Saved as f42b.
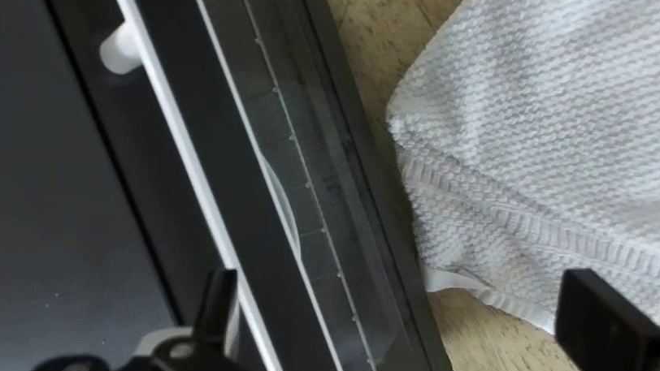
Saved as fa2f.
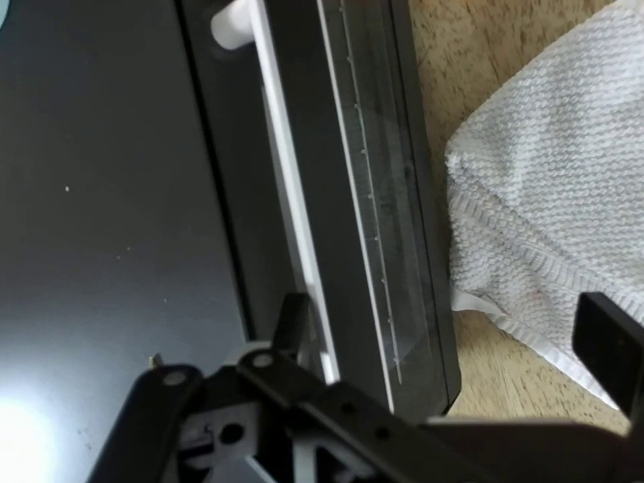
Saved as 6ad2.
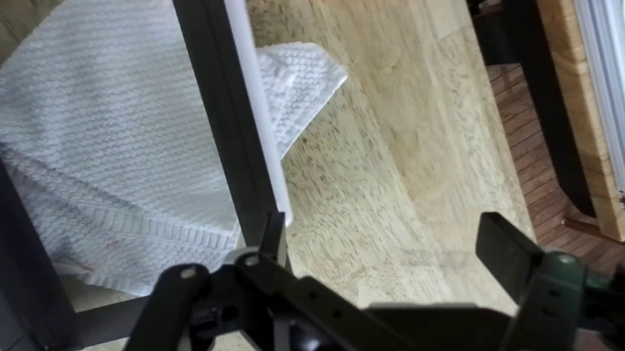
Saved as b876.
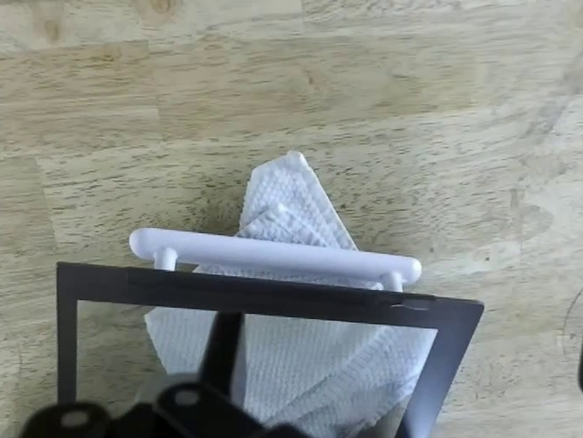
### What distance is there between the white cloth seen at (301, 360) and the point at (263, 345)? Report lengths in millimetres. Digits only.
32

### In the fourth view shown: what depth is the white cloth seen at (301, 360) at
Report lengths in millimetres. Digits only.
458

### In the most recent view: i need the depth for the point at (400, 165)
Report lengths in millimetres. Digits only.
445

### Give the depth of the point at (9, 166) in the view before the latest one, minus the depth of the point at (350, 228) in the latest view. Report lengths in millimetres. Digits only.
-243

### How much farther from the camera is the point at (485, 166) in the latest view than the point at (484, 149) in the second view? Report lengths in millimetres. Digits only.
164

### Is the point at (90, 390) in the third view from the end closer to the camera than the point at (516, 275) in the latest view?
Yes

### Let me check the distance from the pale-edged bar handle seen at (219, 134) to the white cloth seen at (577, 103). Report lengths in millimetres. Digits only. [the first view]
209

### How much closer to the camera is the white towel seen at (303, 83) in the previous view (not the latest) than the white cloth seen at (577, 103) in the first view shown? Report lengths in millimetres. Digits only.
46

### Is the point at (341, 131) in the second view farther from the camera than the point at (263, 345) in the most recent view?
No

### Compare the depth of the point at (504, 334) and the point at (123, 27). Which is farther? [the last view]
point at (504, 334)

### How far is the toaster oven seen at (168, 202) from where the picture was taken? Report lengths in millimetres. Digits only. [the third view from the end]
161

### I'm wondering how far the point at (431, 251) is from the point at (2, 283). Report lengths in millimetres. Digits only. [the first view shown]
223

